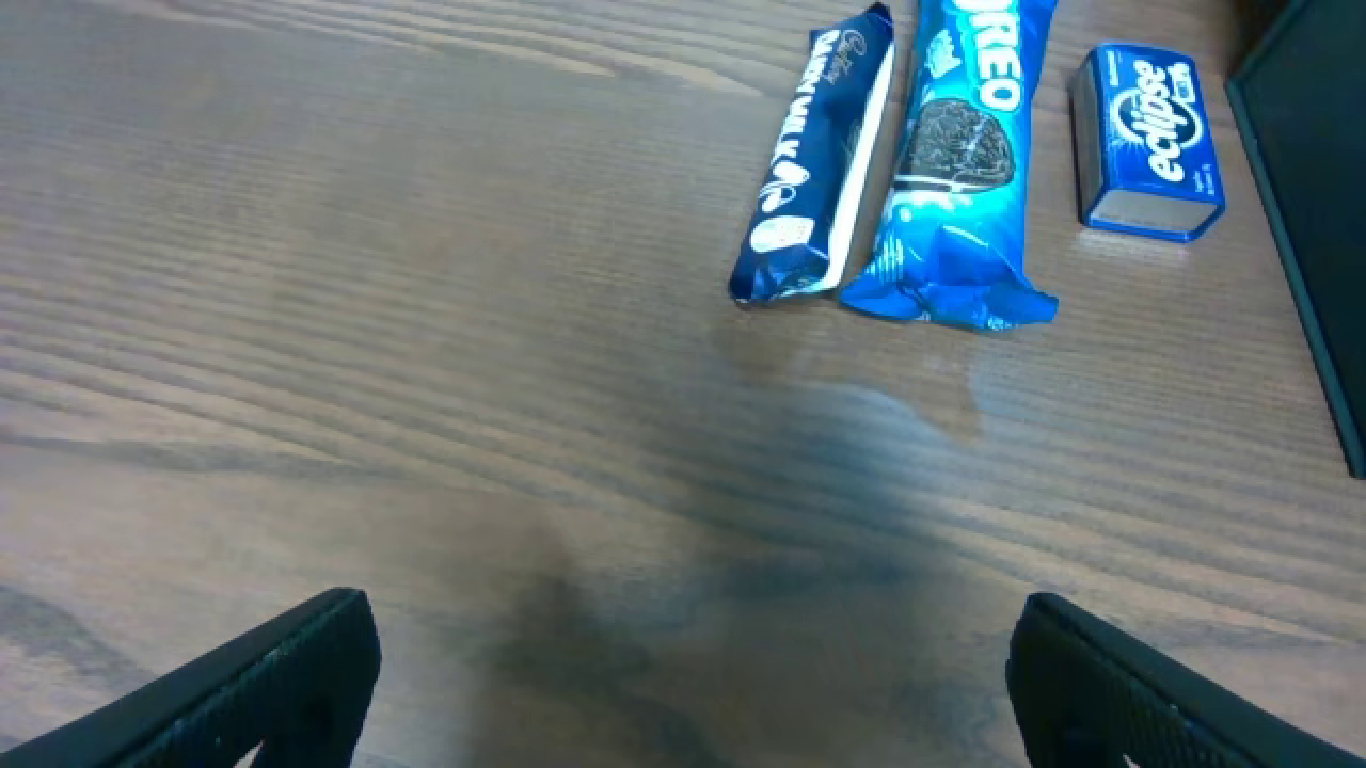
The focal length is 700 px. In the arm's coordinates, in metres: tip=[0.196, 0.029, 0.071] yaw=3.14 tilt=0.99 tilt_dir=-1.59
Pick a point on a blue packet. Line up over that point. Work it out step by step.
Blue packet: at (795, 248)
Where the gripper would land: (675, 701)
Gap right in the image ≈ 0.033 m
Gap up in the image ≈ 0.122 m
Image right, in the arm's axes = (cos(yaw), sin(yaw)) = (cos(3.14), sin(3.14)) = (-1.000, 0.002)
Image up, in the arm's axes = (-sin(yaw), cos(yaw)) = (-0.002, -1.000)
Move = gap right * image right + gap up * image up = 0.033 * (-1.000, 0.002) + 0.122 * (-0.002, -1.000) = (-0.033, -0.122) m
New position = tip + move = (0.196, 0.029) + (-0.033, -0.122) = (0.163, -0.093) m
Distance to move = sqrt((-0.033)^2 + (-0.122)^2) = 0.126 m
Already lined up (within 0.02 m)? 0.126 >= 0.02, so no
